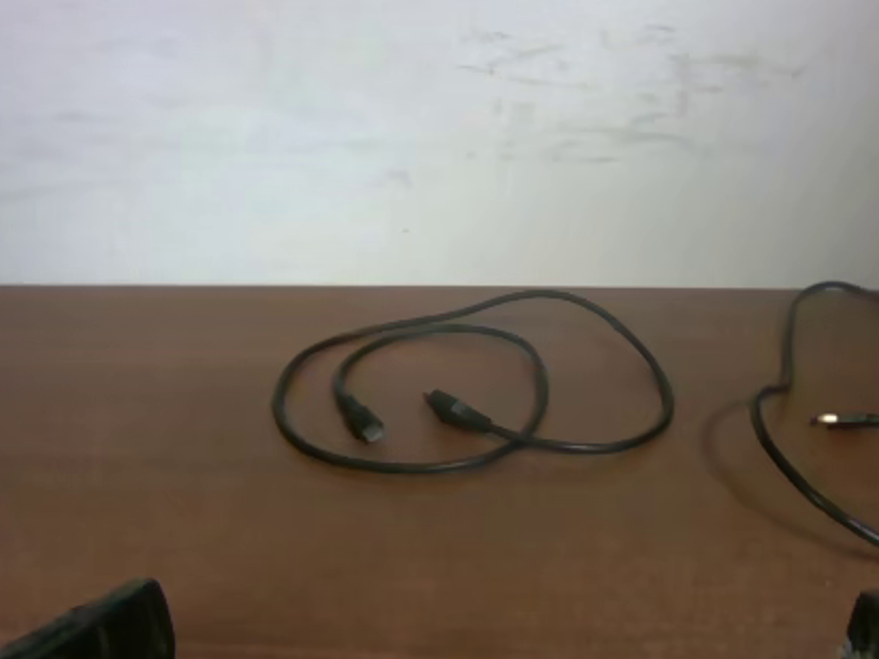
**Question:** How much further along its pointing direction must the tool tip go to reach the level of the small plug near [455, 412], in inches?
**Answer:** 12.3

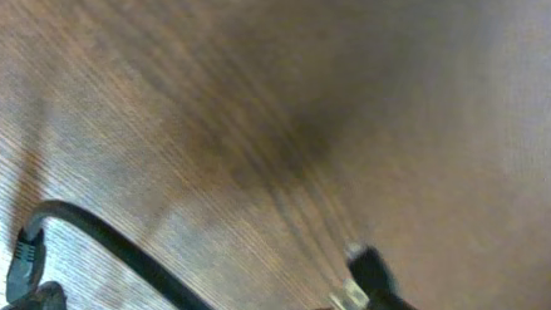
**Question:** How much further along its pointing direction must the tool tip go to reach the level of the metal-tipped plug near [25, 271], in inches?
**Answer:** 2.9

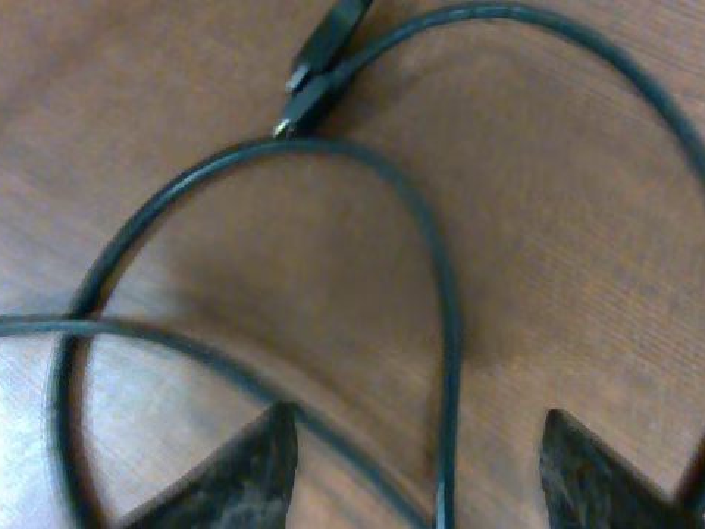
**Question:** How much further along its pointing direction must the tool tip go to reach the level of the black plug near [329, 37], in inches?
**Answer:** 4.4

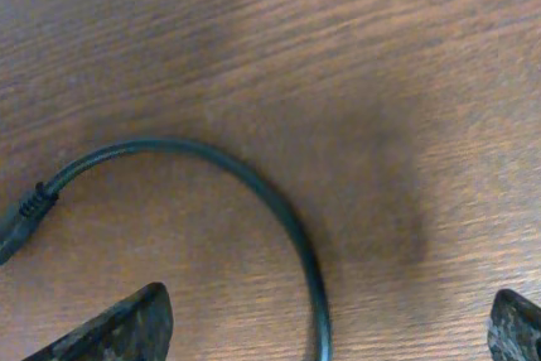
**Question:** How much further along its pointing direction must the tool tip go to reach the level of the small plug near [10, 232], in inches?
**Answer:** 2.6

